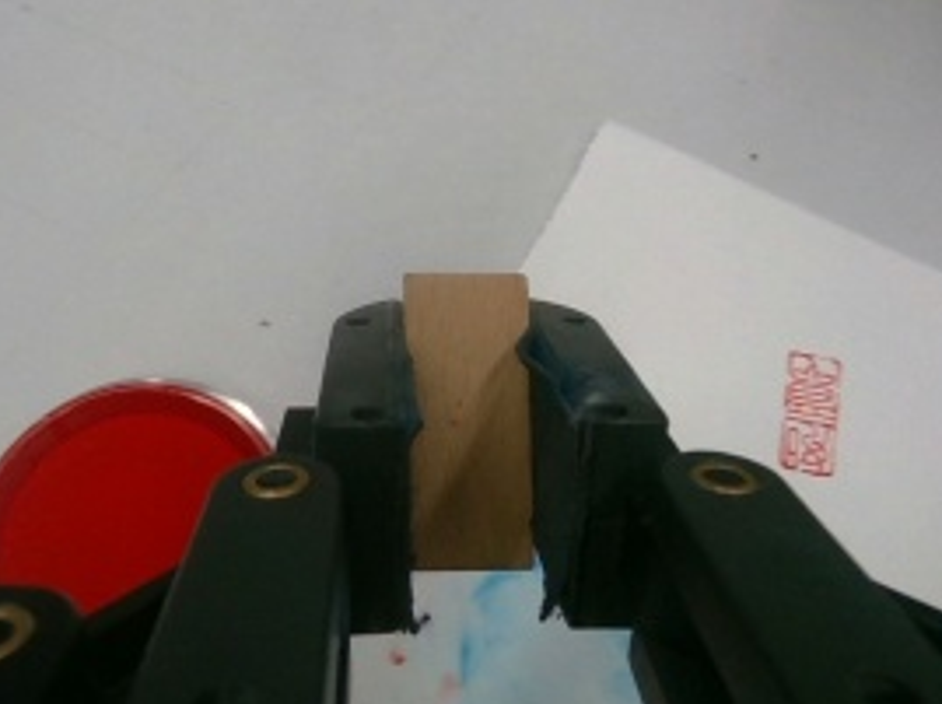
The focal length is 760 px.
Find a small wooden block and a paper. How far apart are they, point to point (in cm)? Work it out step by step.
Small wooden block: at (463, 306), depth ~ 10.3 cm
Paper: at (831, 362), depth ~ 19.4 cm
Offset in the image plane ~ 9.9 cm
Depth offset = 19.4 - 10.3 = 9.1 cm
Straight-line distance = sqrt(offset in the image plane**2 + depth offset**2) = sqrt(9.9**2 + 9.1**2) = 13.4 cm
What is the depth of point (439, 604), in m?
0.178
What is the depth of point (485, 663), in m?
0.173
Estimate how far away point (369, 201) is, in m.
0.215
